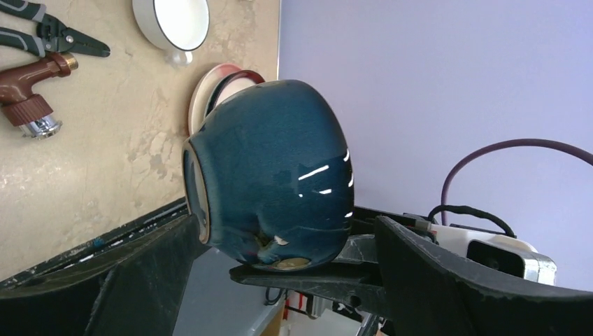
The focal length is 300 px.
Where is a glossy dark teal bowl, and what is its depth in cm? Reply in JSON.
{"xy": [268, 178], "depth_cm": 14.1}
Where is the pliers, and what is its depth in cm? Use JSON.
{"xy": [58, 38], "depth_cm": 34.0}
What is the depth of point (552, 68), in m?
0.60
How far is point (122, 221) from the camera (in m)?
0.47
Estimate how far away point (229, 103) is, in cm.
16.3
